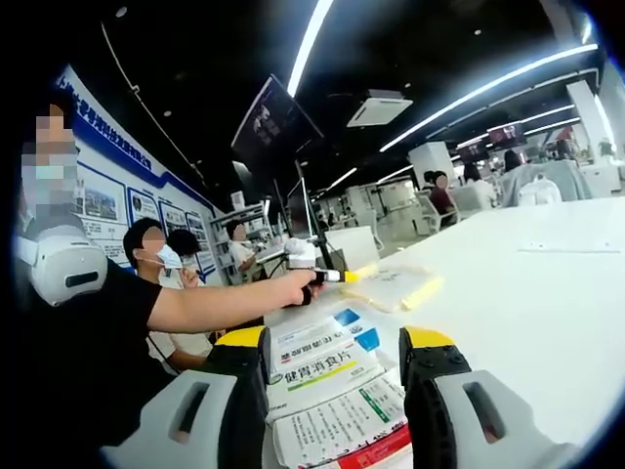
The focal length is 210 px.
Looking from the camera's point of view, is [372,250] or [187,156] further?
[187,156]

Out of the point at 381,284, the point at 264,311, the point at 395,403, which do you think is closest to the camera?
the point at 395,403

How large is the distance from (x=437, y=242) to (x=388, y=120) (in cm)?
371.6

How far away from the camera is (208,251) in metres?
3.48

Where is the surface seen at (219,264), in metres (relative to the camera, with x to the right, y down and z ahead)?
(-2.474, 0.559, 3.896)

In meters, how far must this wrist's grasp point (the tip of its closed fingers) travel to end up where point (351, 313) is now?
0.15

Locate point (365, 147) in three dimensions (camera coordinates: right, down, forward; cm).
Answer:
(75.2, -223.6, 469.9)

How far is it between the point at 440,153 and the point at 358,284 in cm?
533.6

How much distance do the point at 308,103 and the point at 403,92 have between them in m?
1.65

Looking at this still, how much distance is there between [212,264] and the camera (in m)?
3.46

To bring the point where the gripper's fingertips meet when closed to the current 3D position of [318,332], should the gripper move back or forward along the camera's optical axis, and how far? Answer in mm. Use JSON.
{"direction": "forward", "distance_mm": 111}

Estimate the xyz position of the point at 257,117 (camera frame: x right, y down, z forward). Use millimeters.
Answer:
(-358, -554, 787)

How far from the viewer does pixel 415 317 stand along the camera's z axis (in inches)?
11.95

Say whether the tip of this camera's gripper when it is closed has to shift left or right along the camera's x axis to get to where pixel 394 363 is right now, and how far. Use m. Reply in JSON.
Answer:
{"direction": "right", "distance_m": 0.061}

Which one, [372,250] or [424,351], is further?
[372,250]

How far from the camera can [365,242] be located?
2.17 meters

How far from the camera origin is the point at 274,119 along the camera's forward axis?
757mm

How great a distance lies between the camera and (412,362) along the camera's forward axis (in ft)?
0.23

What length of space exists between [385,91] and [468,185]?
2089mm

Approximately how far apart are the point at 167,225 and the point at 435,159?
5.54 metres

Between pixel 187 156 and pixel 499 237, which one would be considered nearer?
pixel 499 237

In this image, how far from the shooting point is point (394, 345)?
0.25 meters

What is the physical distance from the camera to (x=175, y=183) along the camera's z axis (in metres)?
2.45

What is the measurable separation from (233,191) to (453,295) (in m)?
5.45

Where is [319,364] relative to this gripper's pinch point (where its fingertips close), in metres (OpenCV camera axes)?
(-0.026, 0.069, 0.048)

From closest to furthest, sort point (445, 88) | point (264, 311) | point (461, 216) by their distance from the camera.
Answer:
point (264, 311), point (461, 216), point (445, 88)

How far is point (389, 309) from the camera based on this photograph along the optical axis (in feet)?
1.14
